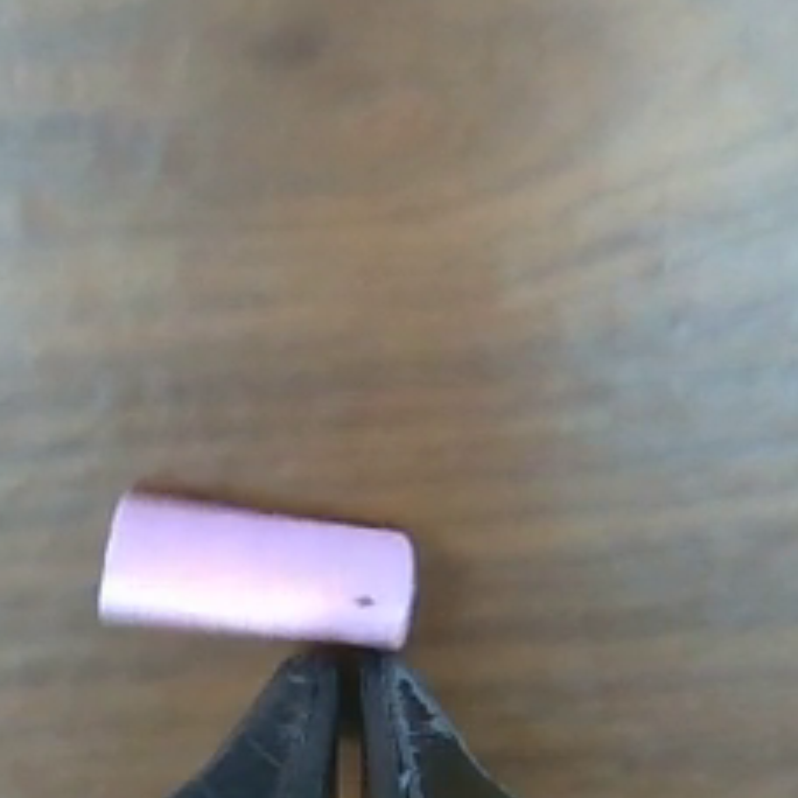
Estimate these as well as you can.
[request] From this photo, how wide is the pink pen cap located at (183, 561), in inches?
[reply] 0.5 inches
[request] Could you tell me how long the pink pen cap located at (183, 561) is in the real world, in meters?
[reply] 0.031 meters
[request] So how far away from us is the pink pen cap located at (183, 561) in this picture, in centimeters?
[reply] 14.0 centimeters
